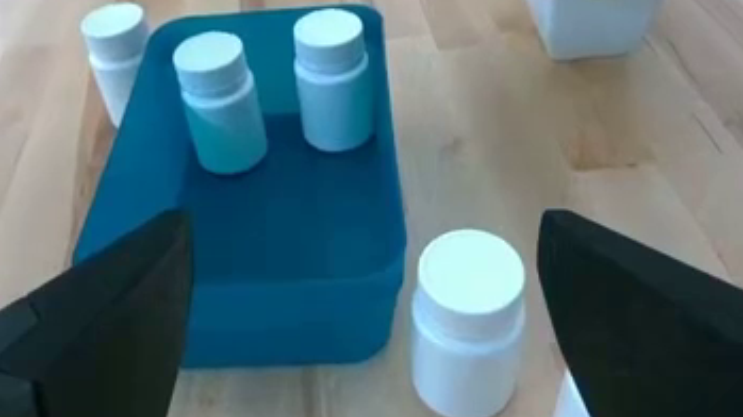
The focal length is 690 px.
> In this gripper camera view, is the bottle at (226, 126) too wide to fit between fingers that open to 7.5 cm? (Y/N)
N
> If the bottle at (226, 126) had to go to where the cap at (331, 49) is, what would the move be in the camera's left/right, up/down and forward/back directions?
Right by 5.4 cm; up by 3.8 cm; back by 1.5 cm
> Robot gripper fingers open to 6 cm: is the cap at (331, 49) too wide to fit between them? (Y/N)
N
